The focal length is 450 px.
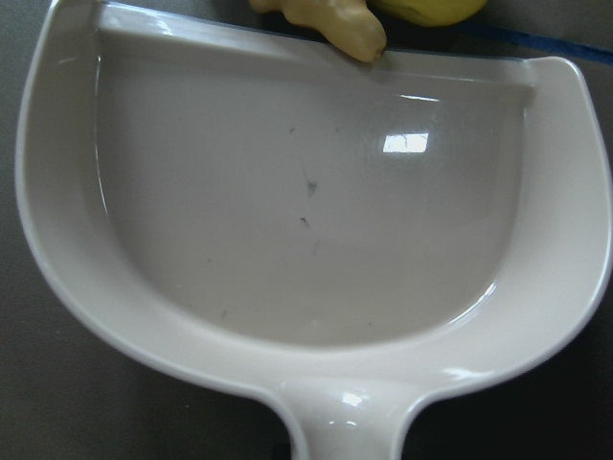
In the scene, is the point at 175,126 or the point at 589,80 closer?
the point at 175,126

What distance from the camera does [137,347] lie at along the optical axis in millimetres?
160

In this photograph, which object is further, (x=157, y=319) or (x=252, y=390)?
(x=157, y=319)

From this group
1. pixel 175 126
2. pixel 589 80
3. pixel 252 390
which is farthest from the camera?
pixel 589 80

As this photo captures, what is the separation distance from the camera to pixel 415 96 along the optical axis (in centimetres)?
23.4

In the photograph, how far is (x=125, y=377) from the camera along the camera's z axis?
6.84 inches

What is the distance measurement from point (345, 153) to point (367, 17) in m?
0.063

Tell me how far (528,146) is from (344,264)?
0.122 meters

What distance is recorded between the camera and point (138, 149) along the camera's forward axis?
20.8cm

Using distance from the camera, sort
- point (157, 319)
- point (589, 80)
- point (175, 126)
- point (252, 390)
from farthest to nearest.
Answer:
point (589, 80) → point (175, 126) → point (157, 319) → point (252, 390)

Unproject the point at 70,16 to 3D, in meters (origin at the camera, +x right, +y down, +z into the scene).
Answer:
(-0.107, -0.097, 0.200)

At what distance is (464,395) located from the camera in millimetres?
190

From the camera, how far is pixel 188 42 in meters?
0.218

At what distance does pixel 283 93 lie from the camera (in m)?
0.224

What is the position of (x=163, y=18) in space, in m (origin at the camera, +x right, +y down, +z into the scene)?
(-0.071, -0.105, 0.219)

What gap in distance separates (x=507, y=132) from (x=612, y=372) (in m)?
0.127

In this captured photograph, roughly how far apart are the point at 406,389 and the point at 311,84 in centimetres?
15.1

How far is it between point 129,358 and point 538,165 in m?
0.215

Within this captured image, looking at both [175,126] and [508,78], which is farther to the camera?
[508,78]

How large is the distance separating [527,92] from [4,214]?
0.260m

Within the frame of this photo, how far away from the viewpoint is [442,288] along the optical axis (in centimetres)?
20.9

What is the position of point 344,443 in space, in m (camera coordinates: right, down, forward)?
(0.012, 0.066, 0.140)

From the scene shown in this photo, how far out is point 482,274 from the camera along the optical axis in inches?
8.45
